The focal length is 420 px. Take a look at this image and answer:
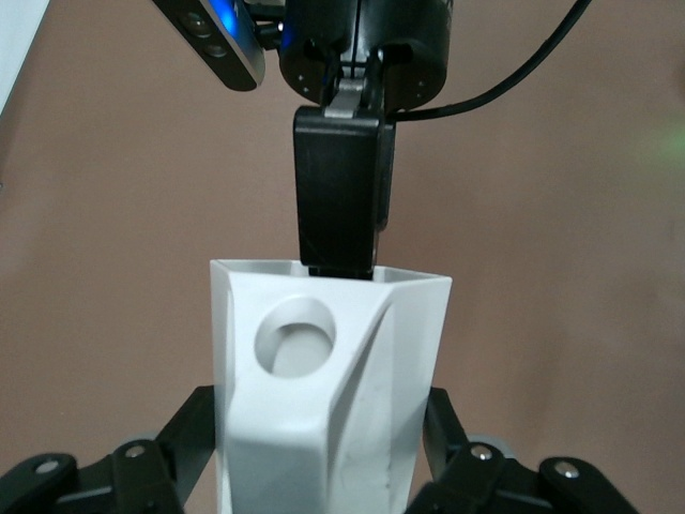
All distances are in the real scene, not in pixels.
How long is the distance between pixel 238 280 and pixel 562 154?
2.034ft

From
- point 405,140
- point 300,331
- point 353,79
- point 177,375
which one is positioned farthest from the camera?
point 405,140

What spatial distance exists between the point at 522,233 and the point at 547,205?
5.7cm

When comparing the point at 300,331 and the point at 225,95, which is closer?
the point at 300,331

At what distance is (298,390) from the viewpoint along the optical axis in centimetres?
9.8

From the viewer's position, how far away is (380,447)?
0.12 m

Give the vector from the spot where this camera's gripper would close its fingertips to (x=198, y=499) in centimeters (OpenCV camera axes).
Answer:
(-18.4, 25.2, 37.9)

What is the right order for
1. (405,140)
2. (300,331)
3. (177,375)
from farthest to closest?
(405,140) → (177,375) → (300,331)

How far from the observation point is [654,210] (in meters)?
0.60

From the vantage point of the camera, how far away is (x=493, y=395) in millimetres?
569

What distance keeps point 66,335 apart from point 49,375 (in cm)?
5.6

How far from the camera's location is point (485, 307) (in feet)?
1.90

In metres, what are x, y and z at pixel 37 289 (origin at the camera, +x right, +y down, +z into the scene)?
(-0.418, 0.038, 0.558)

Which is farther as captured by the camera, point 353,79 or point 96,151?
point 96,151

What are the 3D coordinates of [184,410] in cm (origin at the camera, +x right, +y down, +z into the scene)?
(-5.2, 4.8, 13.3)

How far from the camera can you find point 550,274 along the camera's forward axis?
0.59m

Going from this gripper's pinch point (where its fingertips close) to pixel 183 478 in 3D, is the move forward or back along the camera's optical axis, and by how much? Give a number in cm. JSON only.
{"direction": "back", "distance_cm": 4.3}

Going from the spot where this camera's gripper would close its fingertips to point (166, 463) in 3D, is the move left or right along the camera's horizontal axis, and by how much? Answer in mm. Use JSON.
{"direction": "left", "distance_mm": 38}

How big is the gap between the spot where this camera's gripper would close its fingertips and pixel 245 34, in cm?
16.2

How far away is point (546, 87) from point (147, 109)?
22.89 inches

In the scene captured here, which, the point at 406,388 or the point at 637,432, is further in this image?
the point at 637,432

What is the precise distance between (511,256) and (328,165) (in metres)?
0.50

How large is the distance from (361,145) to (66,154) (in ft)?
1.96

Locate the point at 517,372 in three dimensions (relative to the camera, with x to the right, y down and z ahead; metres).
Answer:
(0.238, 0.153, 0.573)

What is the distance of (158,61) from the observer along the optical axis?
1.937 ft

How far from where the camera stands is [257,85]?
0.658 feet

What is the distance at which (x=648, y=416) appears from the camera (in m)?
0.57
